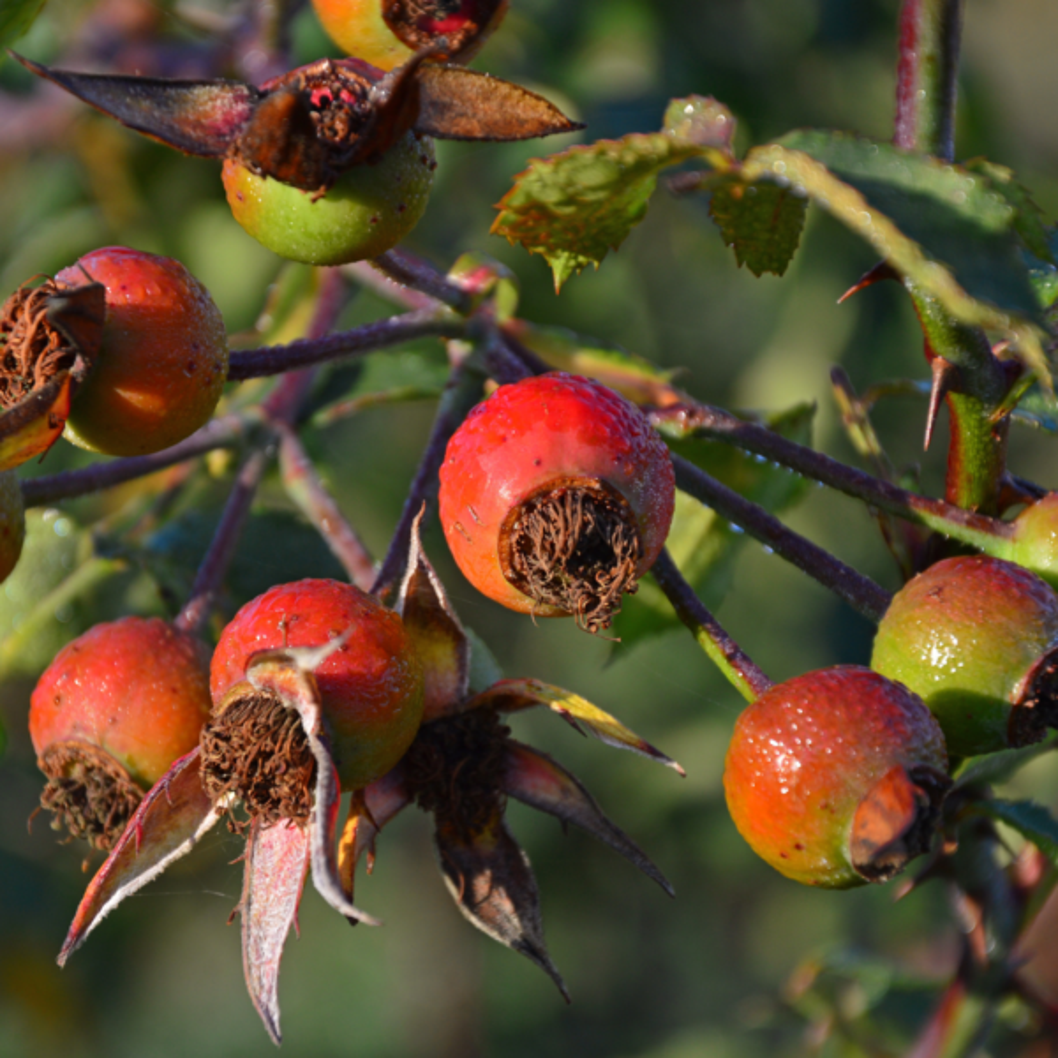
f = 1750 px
What width must the gripper clear to close on the dried sepal at [270, 910]? [millimetres]
Answer: I'd put it at 4 mm.
To pick up the rose hip crown at [556, 498], how wide is it across? [millimetres]
Answer: Maybe 15 mm.
How long is it, the fruit stem at [836, 475]? [millimetres]
Answer: Roughly 26 mm.
Work out how far the serrated leaf at [919, 226] is from the camera's viewpoint. [millimetres]
Answer: Maybe 102 mm.
What's the 3D distance the rose hip crown at [556, 498] to the serrated leaf at [919, 226]? [millimetres]
Answer: Roughly 27 mm in a straight line.
